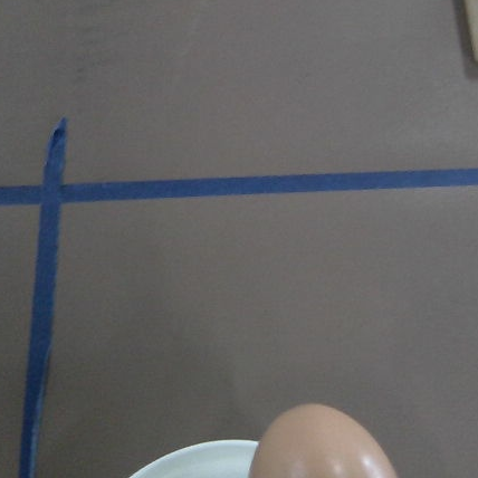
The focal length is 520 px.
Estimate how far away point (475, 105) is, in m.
0.30
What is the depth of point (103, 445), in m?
0.23
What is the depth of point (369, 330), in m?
0.26
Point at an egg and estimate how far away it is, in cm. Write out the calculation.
Location: (315, 452)
Edges: (256, 450), (382, 450)
Apparent size = 382 - 256 = 126 px
Real size: about 4.1 cm
Depth = focal length * real size / apparent size = 520 * 4.1 / 126 = 16.9 cm
